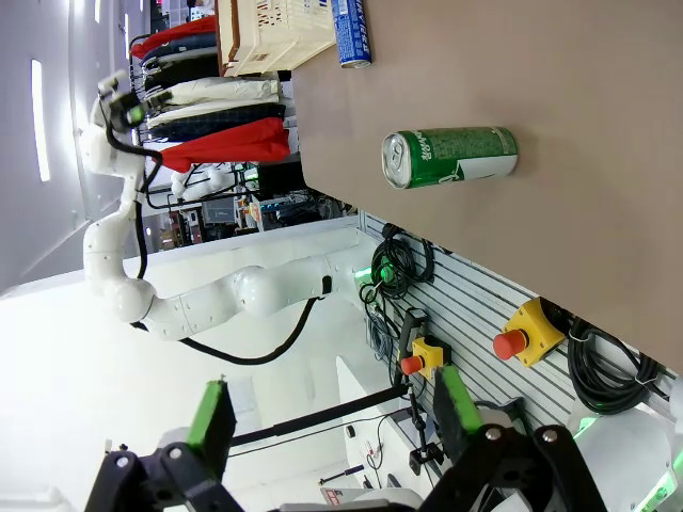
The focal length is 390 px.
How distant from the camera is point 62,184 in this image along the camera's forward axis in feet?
9.95

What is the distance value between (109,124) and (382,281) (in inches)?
31.22

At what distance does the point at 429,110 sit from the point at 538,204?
0.21 metres

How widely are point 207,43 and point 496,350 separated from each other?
79.22 inches

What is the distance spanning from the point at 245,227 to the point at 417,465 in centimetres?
306.3

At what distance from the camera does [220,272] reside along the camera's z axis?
2008mm

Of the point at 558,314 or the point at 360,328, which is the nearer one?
the point at 558,314

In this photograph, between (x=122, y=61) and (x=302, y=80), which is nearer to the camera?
(x=302, y=80)

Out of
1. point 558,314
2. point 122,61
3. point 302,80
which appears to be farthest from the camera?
point 122,61

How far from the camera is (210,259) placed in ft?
6.49

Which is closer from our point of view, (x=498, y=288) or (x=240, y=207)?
(x=498, y=288)

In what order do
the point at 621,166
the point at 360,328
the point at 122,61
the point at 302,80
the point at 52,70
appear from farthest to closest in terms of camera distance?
the point at 122,61
the point at 52,70
the point at 360,328
the point at 302,80
the point at 621,166

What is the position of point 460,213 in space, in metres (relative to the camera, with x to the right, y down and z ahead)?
(0.151, -0.062, 0.466)

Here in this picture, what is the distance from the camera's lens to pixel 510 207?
379mm

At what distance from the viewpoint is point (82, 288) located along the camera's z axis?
65.54 inches

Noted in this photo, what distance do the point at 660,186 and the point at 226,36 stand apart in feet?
3.35

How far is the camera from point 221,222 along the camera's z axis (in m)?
3.83

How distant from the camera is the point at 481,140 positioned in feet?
1.09

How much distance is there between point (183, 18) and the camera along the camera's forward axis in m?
6.91

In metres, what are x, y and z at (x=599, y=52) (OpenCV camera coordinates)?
(0.208, -0.169, 0.224)

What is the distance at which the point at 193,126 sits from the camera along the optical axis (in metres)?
1.85

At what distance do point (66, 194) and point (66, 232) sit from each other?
42.4cm

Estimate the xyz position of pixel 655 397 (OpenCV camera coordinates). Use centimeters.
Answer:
(37.2, 15.8, 32.1)
